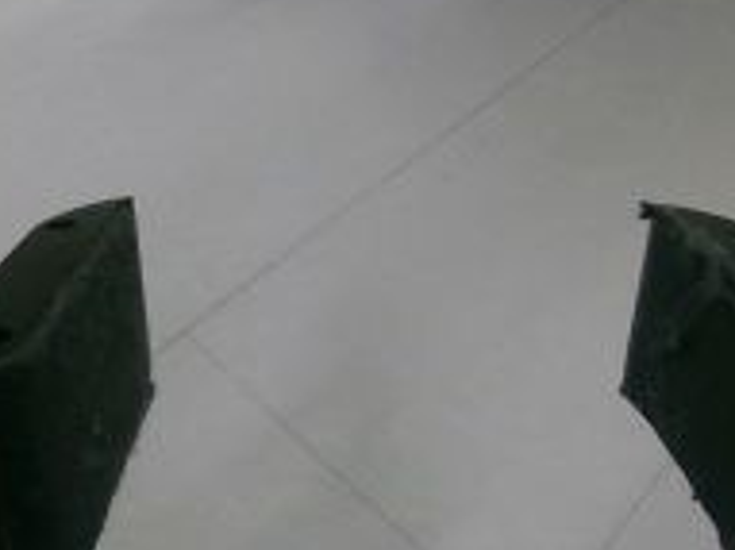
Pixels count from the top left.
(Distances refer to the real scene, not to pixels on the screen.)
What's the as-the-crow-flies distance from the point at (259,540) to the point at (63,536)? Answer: Approximately 7.5 centimeters
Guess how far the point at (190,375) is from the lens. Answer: Approximately 17.2 centimeters
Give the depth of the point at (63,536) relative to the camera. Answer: Approximately 8.2 centimeters
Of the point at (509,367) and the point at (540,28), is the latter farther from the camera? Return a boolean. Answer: True
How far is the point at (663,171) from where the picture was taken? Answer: Approximately 22.6 centimeters
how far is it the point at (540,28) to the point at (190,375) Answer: Approximately 15.2 centimeters
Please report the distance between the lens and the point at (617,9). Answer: Approximately 26.5 centimeters
